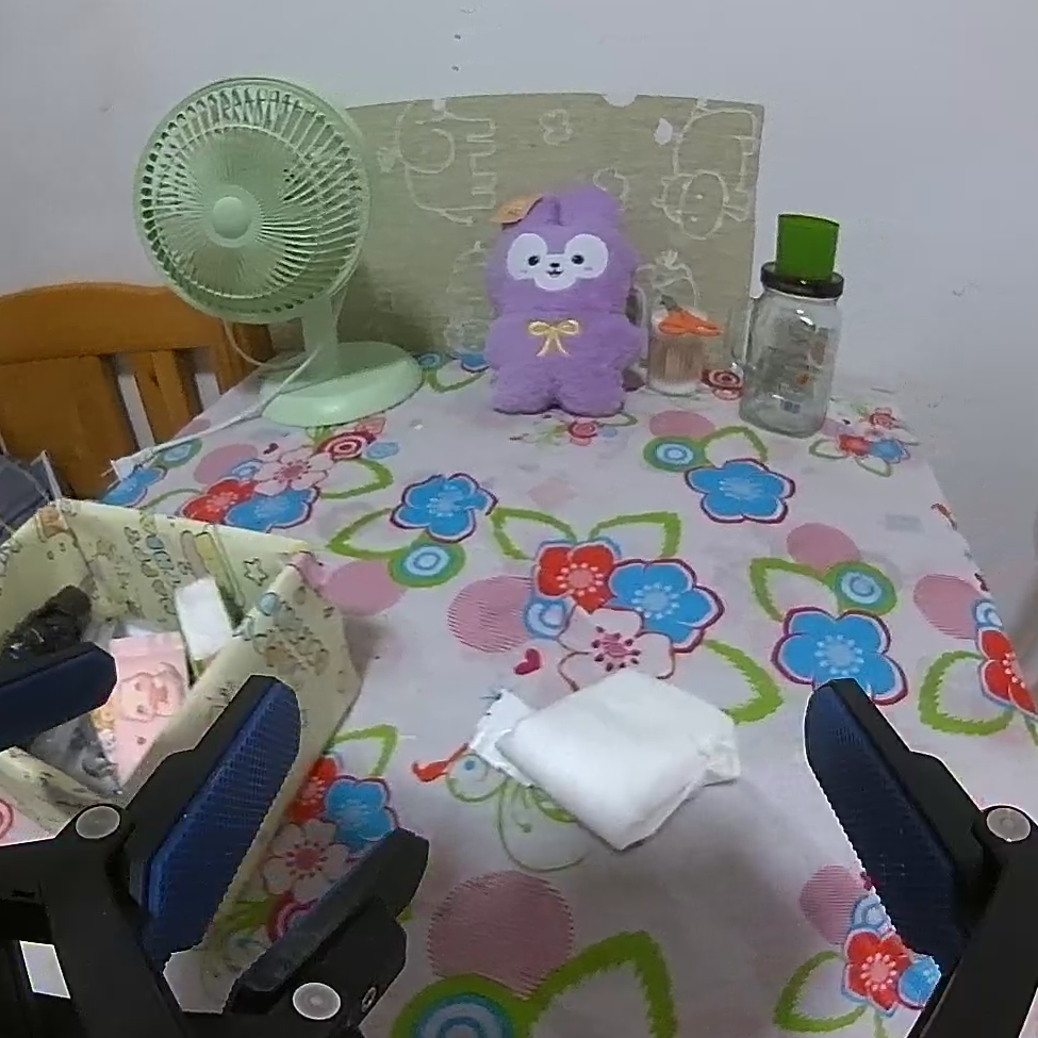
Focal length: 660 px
> A curtain drawn sideways across the camera's view hides the green lid sooner than the green desk fan. Was it drawn from the right or left?
[a] right [b] left
a
> To stop the purple plush from being pushed sideways into the green desk fan, which side of the purple plush should a stopper go on, right or left, as the camera sees it?
[a] left [b] right
a
> If you swept your eyes up from the bottom edge of the picture, which of the white soft pack or the green desk fan would you come to first?
[a] the white soft pack [b] the green desk fan
a
> If the goal is to get the small swab container at 679,355 nearer the photo's vertical midline, should I tap its right or left side?
[a] left [b] right
b
> After exchanging the two side halves of this picture, would the left half contain the green lid?
[a] no [b] yes
b
